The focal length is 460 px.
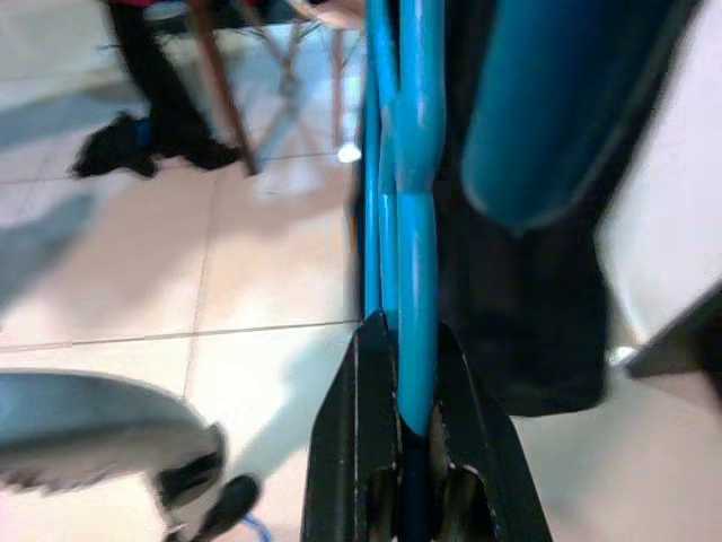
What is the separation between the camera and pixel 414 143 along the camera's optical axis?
67 mm

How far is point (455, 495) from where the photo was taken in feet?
0.209

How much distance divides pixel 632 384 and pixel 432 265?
3.167 ft

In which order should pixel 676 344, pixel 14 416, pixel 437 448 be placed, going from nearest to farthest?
pixel 437 448 < pixel 14 416 < pixel 676 344

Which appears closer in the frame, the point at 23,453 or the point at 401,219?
the point at 401,219

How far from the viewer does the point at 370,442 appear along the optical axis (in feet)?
0.210

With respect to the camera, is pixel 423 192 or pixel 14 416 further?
pixel 14 416

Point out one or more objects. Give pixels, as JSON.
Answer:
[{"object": "hanger", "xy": [417, 168]}]

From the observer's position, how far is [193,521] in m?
0.588

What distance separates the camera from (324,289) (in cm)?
96.3

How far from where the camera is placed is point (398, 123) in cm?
6.8

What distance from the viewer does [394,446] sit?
6.4 centimetres

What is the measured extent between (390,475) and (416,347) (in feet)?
0.060

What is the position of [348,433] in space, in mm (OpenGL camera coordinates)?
(-2, -24, -66)

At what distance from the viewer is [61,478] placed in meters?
0.393

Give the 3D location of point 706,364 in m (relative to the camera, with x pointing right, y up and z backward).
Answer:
(0.652, -0.186, -0.844)
